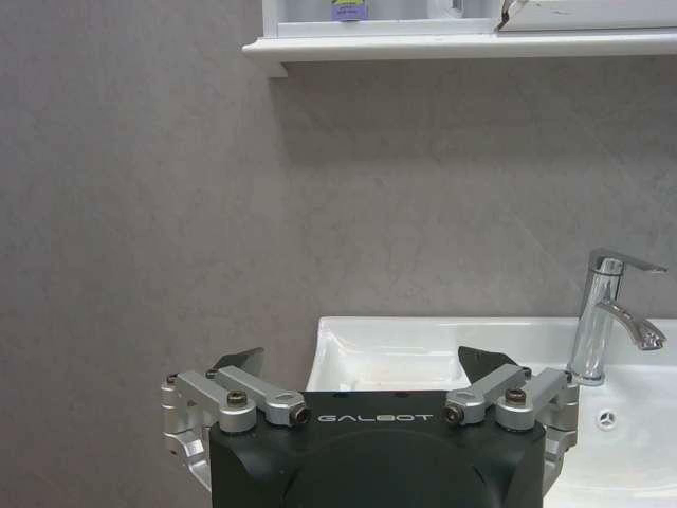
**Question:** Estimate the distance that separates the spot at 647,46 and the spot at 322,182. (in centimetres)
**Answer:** 42.6

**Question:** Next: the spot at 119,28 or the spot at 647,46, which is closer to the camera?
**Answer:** spot at 647,46

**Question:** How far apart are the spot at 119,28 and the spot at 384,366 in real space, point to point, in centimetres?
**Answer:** 62.4

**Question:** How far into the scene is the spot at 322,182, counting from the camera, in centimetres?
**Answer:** 62.5

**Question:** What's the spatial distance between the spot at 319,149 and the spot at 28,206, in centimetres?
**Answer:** 47.7

